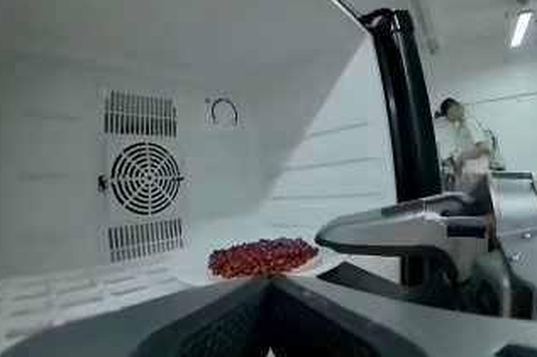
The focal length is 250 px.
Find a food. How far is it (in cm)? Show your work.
Position in the image: (261, 258)
Edges: (208, 263), (318, 251)
Apparent size = √((318 - 208)² + (263 - 251)²) = 111 px
Physical size ≈ 8.4 cm
Depth = focal length × physical size / apparent size = 250 × 8.4 / 111 = 18.9 cm
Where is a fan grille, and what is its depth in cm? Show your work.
Position in the image: (144, 176)
Edges: (121, 153), (171, 204)
Apparent size = √((171 - 121)² + (204 - 153)²) = 71 px
Physical size ≈ 8.0 cm
Depth = focal length × physical size / apparent size = 250 × 8.0 / 71 = 28.2 cm
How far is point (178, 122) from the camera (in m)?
0.312
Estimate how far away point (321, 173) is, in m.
0.313
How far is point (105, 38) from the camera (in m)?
0.209
